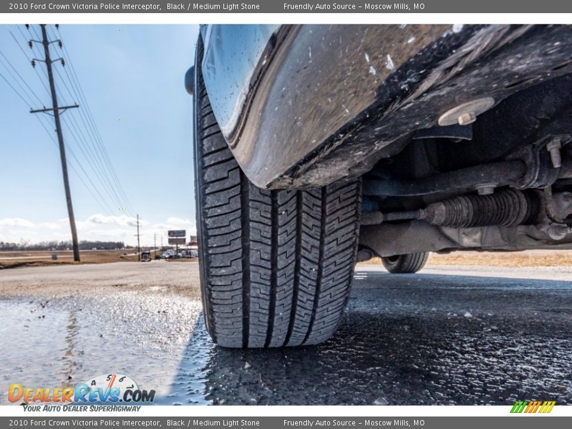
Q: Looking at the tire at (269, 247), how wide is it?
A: Approximately 25.8cm.
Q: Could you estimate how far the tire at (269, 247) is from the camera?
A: Approximately 55.5cm.
